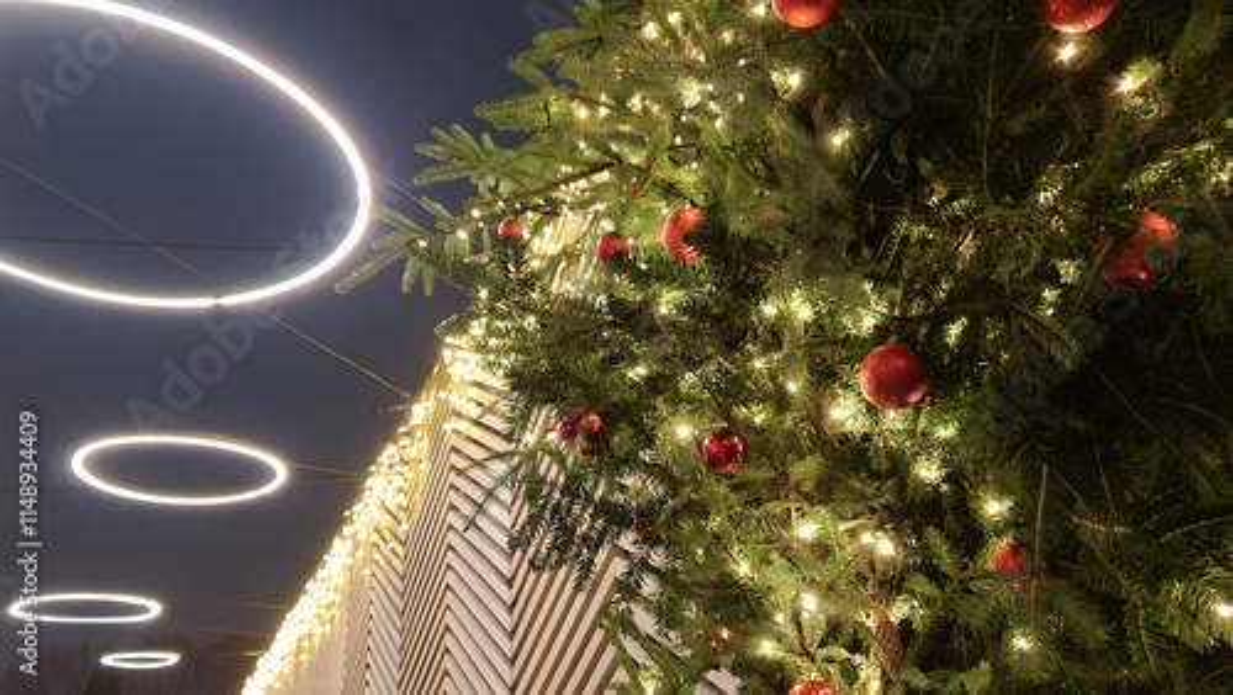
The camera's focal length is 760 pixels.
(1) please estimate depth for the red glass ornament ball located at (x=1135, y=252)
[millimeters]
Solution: 751 mm
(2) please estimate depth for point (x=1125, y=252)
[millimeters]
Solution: 755 mm
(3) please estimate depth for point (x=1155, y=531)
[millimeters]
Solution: 774 mm
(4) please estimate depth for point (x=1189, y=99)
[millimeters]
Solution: 735 mm
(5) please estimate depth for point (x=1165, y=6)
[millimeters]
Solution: 792 mm
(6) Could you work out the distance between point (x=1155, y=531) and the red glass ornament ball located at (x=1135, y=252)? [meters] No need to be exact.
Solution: 0.29 m
